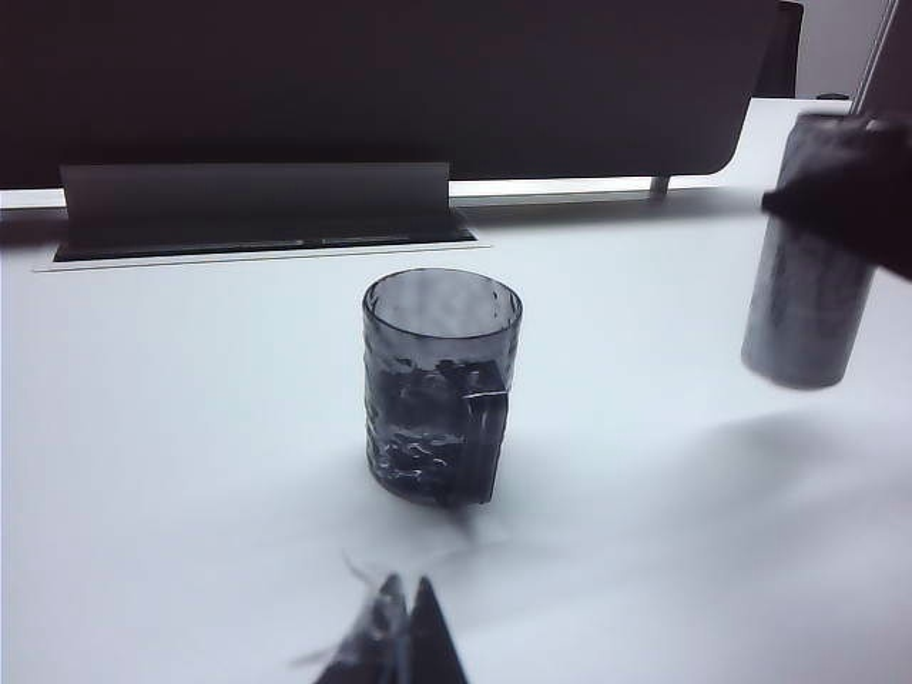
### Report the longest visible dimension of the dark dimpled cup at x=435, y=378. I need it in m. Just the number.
0.122

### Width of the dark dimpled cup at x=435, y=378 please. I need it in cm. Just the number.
7.0

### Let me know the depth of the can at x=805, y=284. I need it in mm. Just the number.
342

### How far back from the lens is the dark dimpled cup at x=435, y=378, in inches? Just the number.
11.3

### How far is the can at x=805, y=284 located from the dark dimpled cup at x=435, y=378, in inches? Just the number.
8.1

